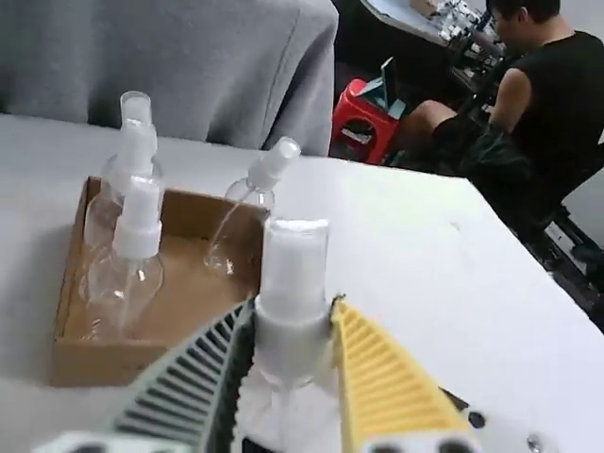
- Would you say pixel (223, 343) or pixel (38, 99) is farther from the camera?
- pixel (38, 99)
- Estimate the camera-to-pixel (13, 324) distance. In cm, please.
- around 29.6 cm
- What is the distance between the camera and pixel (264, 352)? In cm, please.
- around 12.5 cm
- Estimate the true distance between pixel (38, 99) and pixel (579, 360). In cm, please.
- around 65.6 cm
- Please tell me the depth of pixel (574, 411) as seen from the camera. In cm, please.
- around 42.7 cm
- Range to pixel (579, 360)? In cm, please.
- around 48.7 cm
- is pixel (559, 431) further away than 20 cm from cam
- yes
